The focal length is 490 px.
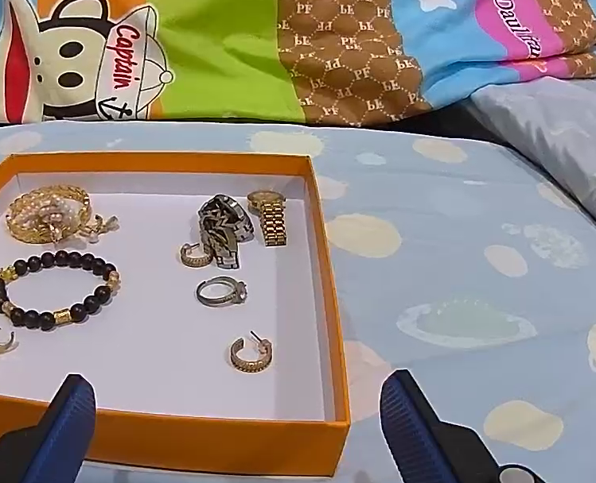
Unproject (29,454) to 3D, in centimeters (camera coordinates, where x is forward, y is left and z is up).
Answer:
(7.3, 4.7, -3.8)

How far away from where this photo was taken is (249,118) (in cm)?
52.2

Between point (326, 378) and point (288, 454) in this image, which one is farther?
point (326, 378)

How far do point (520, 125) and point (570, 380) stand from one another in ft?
0.990

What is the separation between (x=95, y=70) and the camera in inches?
19.09

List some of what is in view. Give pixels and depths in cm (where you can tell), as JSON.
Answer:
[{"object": "silver ring", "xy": [221, 291]}, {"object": "black bead bracelet", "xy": [56, 289]}, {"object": "orange tray", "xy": [156, 448], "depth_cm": 14.9}, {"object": "gold hoop earring", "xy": [251, 354]}]

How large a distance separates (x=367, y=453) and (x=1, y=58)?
1.811ft

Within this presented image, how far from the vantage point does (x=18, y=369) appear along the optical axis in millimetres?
186

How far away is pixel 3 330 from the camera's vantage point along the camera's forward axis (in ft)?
0.666

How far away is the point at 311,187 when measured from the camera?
0.306m

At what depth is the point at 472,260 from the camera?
28.5 centimetres

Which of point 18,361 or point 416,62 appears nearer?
point 18,361

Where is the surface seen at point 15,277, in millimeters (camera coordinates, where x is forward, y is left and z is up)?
(234, 151, -19)

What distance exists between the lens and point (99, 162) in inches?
12.38

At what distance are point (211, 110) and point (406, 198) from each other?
0.260m

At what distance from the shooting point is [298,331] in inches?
8.78

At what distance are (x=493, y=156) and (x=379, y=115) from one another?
5.61 inches
